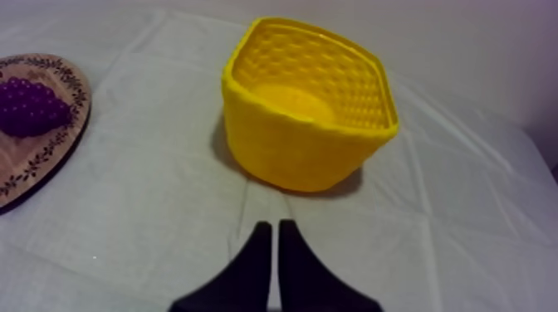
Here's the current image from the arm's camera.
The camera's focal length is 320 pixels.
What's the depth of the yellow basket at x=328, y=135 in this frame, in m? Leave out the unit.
0.272
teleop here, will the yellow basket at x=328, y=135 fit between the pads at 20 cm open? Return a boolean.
true
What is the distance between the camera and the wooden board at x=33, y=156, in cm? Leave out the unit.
26.3
